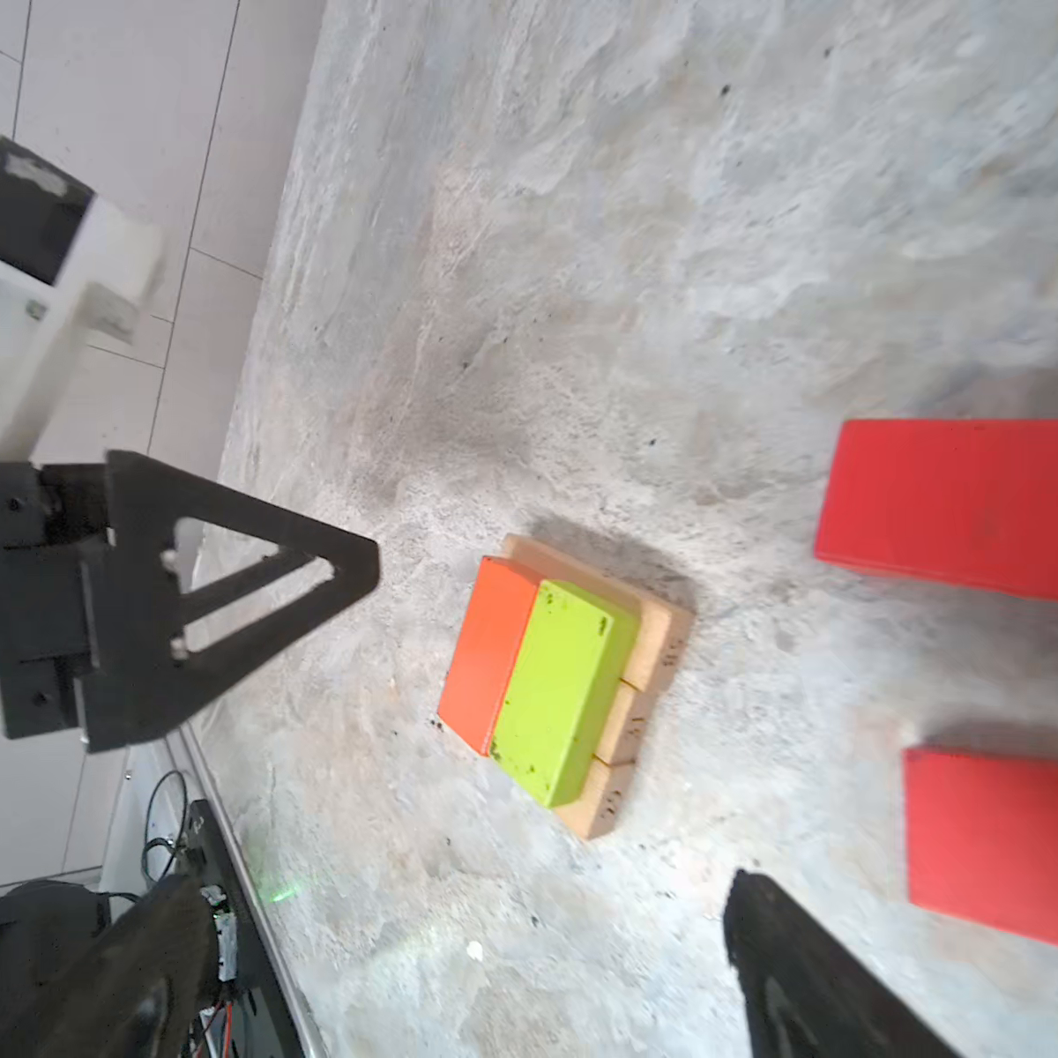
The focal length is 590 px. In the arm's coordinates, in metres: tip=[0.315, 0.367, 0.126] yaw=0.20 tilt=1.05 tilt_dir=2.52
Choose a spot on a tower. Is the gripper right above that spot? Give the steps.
Tower: at (644, 677)
Spot straight below the gripper: (750, 826)
Error right in the picture ≈ -0.021 m
Error up in the picture ≈ 0.038 m
Picture right, in the arm's axes = (cos(yaw), sin(yaw)) = (cos(0.20), sin(0.20)) = (0.980, 0.199)
Picture up, in the arm's axes = (-sin(yaw), cos(yaw)) = (-0.199, 0.980)
Move = error right × picture right + error up × picture up = -0.021 × (0.980, 0.199) + 0.038 × (-0.199, 0.980) = (-0.028, 0.033) m
New position = tip + move = (0.315, 0.367) + (-0.028, 0.033) = (0.287, 0.400) m
Distance to move = √((-0.028)² + 0.033²) = 0.043 m
Lined up (within 0.02 m)? 0.043 ≥ 0.02, so no
